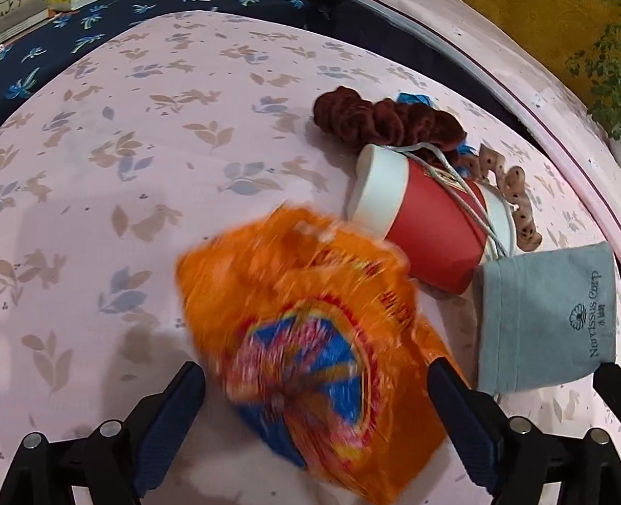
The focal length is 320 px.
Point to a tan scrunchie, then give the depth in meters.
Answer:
(512, 193), 0.150 meters

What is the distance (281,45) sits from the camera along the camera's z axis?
0.867 ft

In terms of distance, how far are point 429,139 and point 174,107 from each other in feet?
0.546

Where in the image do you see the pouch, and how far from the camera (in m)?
(548, 321), 0.117 m

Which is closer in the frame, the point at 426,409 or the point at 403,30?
the point at 426,409

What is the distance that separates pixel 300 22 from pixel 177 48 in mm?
361

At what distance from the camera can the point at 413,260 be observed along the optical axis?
0.145 meters

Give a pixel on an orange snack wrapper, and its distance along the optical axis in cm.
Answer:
[313, 352], 9.1 cm

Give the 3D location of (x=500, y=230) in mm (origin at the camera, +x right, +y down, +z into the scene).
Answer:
(95, -13, 137)

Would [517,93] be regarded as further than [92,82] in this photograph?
Yes

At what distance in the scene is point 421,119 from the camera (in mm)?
149

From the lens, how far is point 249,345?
99 mm

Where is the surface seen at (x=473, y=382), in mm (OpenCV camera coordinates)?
(86, 67, 139)

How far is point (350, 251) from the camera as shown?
4.31 inches

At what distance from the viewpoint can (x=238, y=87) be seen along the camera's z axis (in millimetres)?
212

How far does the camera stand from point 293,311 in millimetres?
97

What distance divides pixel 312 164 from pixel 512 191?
0.118 meters

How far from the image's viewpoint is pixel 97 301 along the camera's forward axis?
117 millimetres

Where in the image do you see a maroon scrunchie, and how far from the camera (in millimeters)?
(379, 121), 153 millimeters

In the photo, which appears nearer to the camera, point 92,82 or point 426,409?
point 426,409

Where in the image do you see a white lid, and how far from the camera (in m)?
(377, 190), 0.140 m

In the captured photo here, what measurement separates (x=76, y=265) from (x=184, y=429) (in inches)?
3.78
